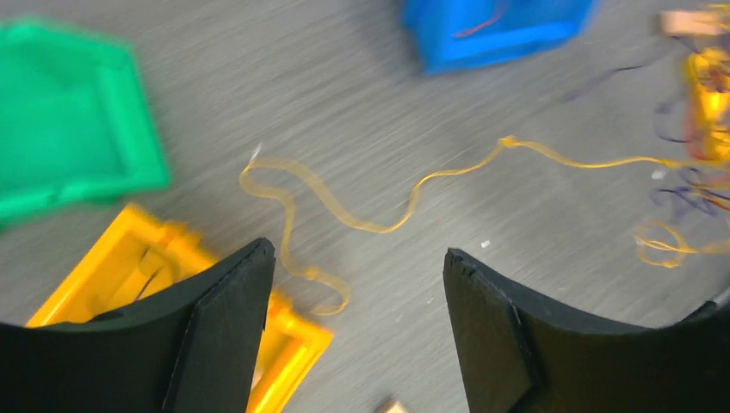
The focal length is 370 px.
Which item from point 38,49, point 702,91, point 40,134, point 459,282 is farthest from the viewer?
point 702,91

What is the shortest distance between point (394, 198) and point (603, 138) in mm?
252

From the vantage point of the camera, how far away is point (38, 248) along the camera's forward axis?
1.000 feet

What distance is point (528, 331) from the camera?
0.241ft

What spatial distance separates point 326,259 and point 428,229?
0.340ft

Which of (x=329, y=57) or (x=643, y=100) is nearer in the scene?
(x=329, y=57)

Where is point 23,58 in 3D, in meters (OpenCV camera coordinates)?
(-0.244, -0.106, 0.264)

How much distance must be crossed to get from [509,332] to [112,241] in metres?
0.257

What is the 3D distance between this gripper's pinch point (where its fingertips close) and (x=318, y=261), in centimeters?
20.3

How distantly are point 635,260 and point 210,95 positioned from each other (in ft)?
1.557

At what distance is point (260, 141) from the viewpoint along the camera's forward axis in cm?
34.5

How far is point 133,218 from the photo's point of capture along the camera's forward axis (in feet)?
0.813

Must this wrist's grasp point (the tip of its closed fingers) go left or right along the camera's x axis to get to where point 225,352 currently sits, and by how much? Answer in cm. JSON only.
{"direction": "left", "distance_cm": 3.4}

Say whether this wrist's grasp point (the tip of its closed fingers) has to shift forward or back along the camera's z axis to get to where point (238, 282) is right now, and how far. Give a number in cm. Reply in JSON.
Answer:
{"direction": "back", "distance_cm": 4.1}

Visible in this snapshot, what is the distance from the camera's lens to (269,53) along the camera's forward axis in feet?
1.161

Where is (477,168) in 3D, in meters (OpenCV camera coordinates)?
(0.115, -0.040, 0.382)

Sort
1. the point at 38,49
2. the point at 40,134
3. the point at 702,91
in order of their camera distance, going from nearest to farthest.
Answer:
the point at 38,49 < the point at 40,134 < the point at 702,91

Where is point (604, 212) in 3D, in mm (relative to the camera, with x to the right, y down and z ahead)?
(263, 5, 405)

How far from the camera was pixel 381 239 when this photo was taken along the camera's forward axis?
358 mm

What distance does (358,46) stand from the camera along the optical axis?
37.1cm

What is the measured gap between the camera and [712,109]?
0.424m

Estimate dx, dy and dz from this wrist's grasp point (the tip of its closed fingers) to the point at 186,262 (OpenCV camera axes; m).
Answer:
(-0.119, 0.020, 0.104)

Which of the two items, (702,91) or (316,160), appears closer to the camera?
(316,160)

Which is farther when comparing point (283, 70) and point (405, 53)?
point (405, 53)

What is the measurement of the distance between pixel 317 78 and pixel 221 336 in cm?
30.8

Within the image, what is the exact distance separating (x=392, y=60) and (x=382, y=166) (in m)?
0.110

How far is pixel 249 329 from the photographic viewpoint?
11.9cm
